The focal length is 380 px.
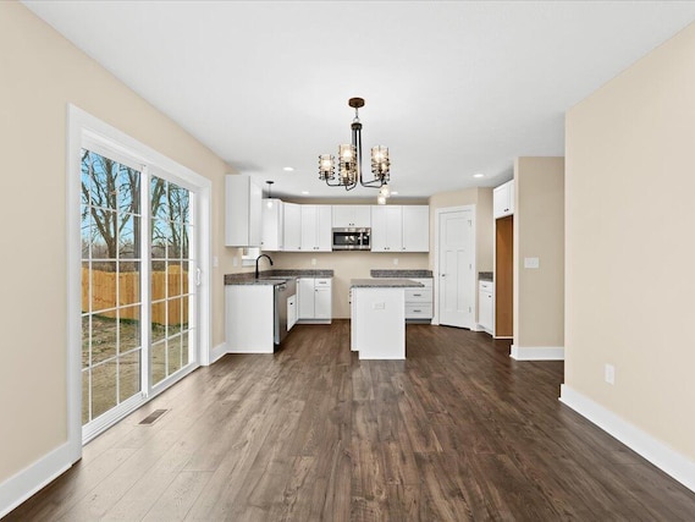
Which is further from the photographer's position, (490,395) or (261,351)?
(261,351)

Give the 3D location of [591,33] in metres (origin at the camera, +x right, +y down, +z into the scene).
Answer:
(1.37, -1.27, 2.10)

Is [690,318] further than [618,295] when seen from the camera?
No

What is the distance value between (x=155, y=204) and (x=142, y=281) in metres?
0.69

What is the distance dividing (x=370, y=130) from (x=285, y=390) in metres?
2.58

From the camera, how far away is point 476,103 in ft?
10.0

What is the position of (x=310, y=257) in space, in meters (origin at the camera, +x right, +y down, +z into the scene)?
(-0.72, -0.07, 7.67)

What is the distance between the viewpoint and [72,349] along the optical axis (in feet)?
7.47

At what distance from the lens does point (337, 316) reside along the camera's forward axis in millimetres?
7599

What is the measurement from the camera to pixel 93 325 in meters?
2.66

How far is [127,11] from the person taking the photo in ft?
6.52

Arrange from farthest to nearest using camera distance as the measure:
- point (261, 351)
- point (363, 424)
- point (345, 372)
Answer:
point (261, 351)
point (345, 372)
point (363, 424)

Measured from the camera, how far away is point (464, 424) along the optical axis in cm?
272

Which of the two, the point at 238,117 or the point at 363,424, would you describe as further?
the point at 238,117

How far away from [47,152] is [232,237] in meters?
2.88

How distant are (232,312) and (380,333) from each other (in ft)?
6.32

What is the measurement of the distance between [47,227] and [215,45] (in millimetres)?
1378

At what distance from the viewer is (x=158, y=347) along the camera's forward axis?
3.54 meters

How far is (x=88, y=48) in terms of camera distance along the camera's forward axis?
7.66ft

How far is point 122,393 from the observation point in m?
3.03

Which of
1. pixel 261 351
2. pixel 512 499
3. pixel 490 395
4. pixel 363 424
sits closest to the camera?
pixel 512 499

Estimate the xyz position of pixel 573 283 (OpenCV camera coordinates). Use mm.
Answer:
(1855, 180, 3091)

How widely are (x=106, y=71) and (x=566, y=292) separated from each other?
151 inches
